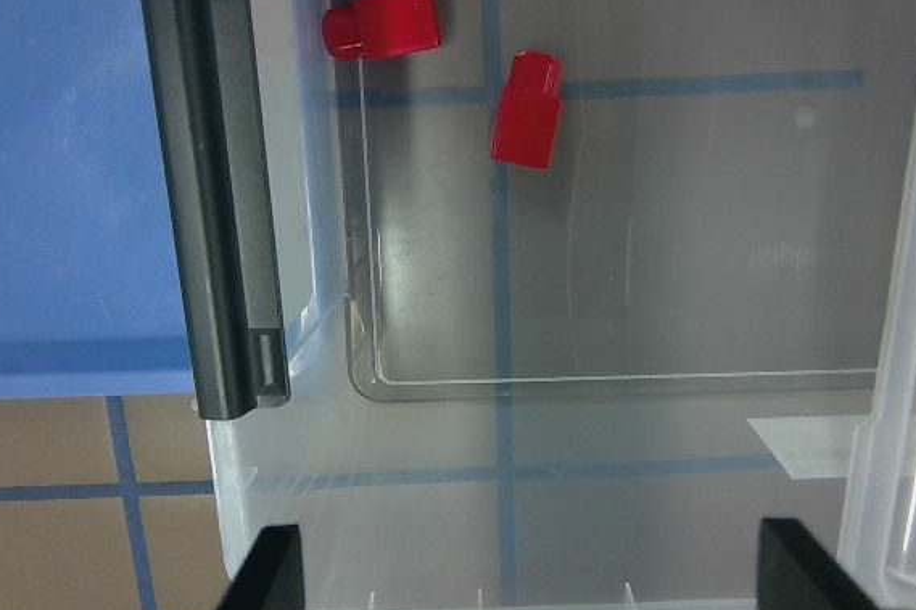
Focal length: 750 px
Question: What translation, sideways and vertical only, points the jaws at the blocks at (530, 105) in inches? Just the number. Positive means right and up.
Answer: [0.7, 4.5]

